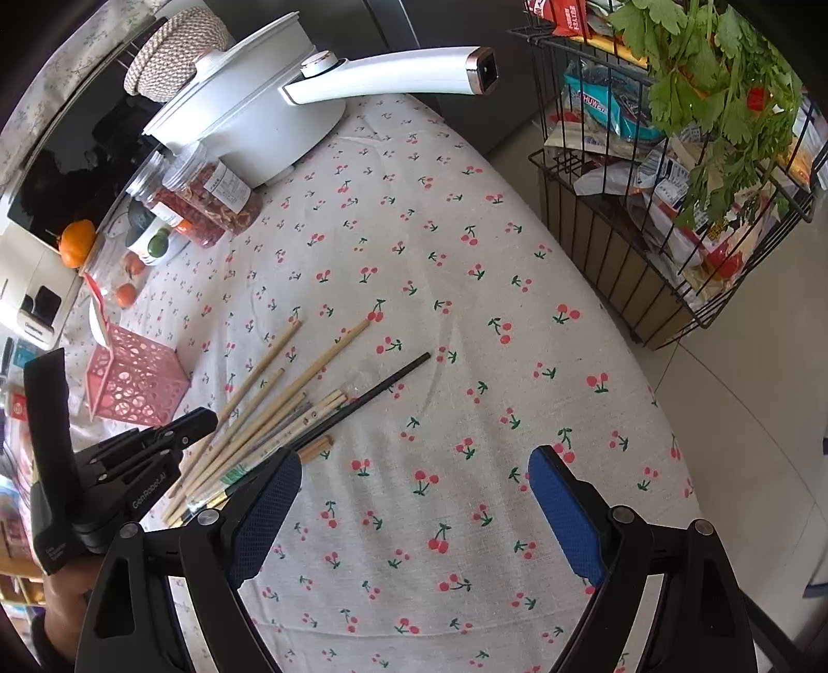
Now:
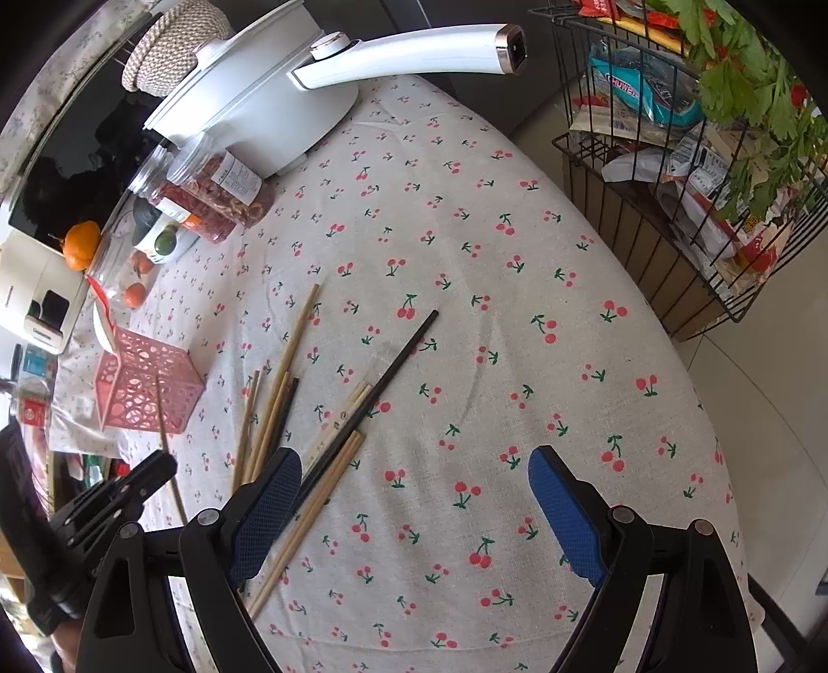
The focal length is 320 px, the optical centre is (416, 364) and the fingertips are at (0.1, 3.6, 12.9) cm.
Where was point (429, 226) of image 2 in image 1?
[401, 237]
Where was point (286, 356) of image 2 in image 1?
[267, 356]
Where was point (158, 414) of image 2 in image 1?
[145, 408]
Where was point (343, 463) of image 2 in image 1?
[314, 453]
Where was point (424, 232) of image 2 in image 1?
[395, 243]
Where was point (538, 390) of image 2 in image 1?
[493, 386]
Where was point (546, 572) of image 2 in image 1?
[502, 558]
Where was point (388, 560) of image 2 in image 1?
[354, 545]
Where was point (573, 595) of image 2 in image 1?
[529, 583]
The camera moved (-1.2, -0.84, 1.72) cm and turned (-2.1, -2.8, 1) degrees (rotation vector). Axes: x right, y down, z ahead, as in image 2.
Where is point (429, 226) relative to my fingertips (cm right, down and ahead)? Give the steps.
In image 1: (401, 237)
Lens distortion: too large to triangulate
Depth ~ 21.1 cm
Right of the camera ~ 0.9 cm
Down from the camera ~ -9.8 cm
Offset = (right, down, depth) - fingertips = (0.9, -9.8, 21.1) - (0.1, 3.6, 12.9) = (0.8, -13.4, 8.2) cm
Is that point where the fingertips would close? no
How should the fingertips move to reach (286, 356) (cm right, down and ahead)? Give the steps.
In image 1: (267, 356)
Lens distortion: small
With the camera's turn undone = (267, 356) rotated by (2.1, 2.8, -1) degrees = (285, 347)
Shift in y = 347 - 356 = -9 px, too small to triangulate
Depth ~ 22.4 cm
Right of the camera ~ -9.7 cm
Down from the camera ~ -0.6 cm
Offset = (right, down, depth) - fingertips = (-9.7, -0.6, 22.4) - (0.1, 3.6, 12.9) = (-9.8, -4.2, 9.5) cm
Is that point where the fingertips would close? no
